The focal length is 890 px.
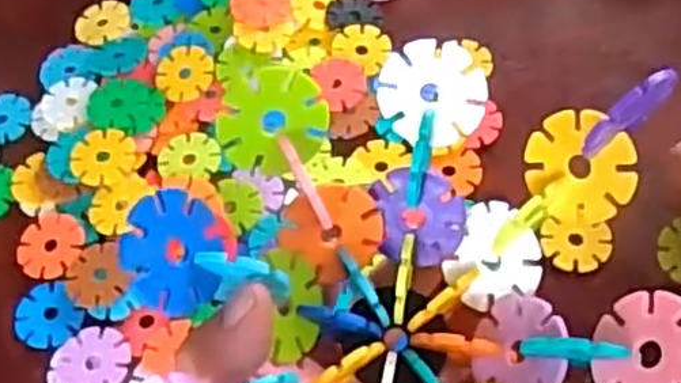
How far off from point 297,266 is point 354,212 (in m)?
0.024

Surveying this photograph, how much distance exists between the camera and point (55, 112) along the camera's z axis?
0.464 m

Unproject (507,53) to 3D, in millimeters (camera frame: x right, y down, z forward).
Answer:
(89, -73, 466)

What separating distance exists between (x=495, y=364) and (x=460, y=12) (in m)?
0.268

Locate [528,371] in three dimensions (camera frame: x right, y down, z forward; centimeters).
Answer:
(5.3, 5.1, 25.3)

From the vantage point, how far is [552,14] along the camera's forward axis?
18.75 inches

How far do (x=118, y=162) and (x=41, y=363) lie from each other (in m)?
0.101

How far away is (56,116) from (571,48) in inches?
10.72

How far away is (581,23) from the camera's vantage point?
1.544ft

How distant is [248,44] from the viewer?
46.4cm

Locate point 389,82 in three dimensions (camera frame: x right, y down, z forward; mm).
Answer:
(14, -32, 254)

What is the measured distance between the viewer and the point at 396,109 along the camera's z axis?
0.259 meters

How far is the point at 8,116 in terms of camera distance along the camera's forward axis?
47.1 cm

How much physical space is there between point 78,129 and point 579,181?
0.288 m

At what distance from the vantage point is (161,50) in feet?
1.551

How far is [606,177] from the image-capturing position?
9.70 inches

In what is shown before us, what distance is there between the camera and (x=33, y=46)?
49.5cm

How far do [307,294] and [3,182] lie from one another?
0.794ft
